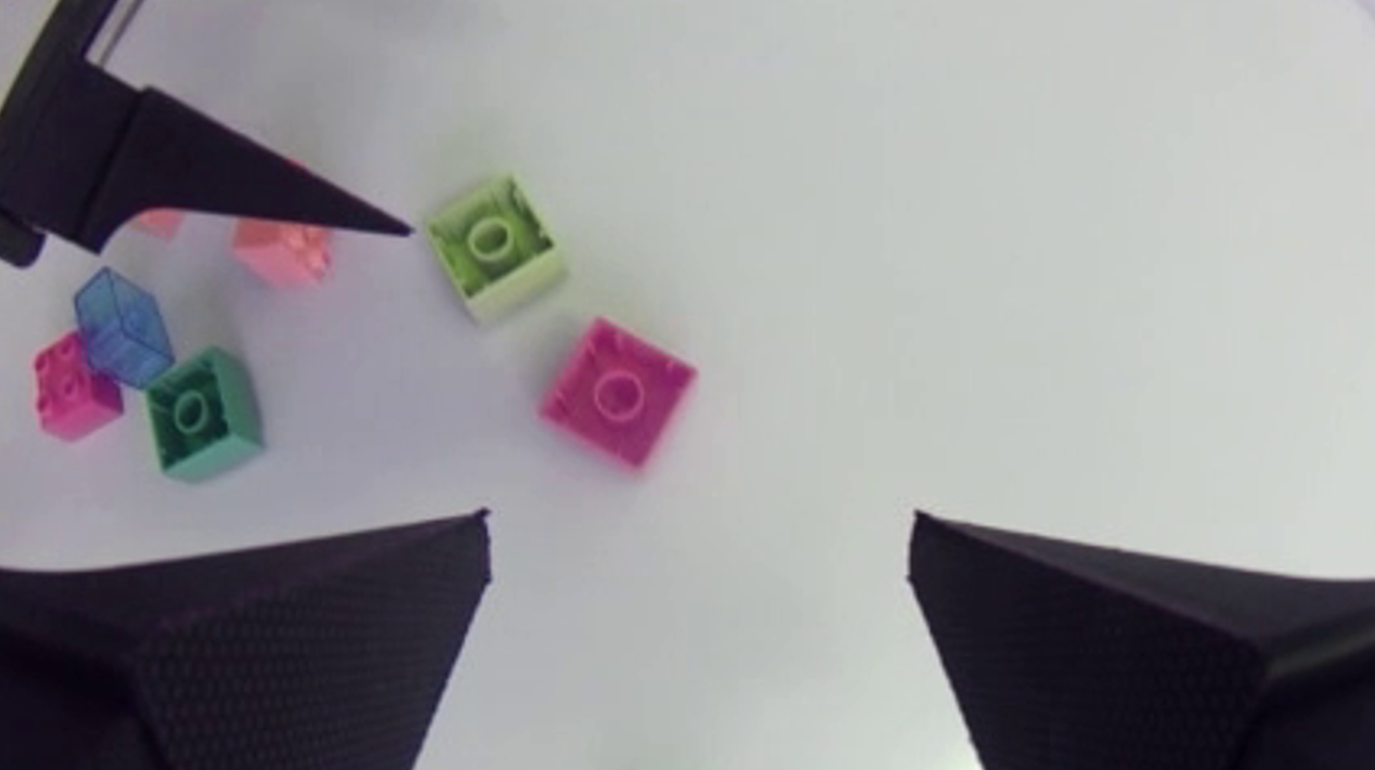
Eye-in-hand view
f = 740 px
Reading the objects left to right like words in a sentence, does the small translucent blue brick seen at (128, 346) come after or before the small pink brick seen at (619, 391)? -> before
Listing them left to right as the camera sees them, which should I name first, the small translucent blue brick seen at (128, 346) or the small pink brick seen at (619, 391)? -> the small translucent blue brick
